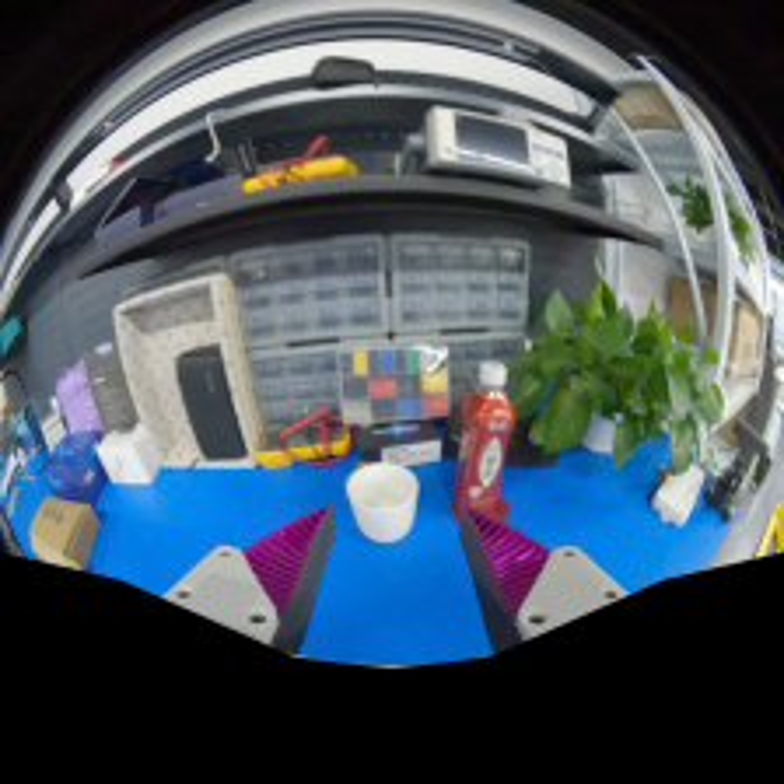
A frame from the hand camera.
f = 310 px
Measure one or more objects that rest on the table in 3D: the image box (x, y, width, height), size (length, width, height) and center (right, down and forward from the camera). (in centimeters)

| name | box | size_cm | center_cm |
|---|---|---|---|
| white cup | [346, 462, 74, 80] | [8.9, 8.2, 8.6] | [-1.2, 15.4, 38.7] |

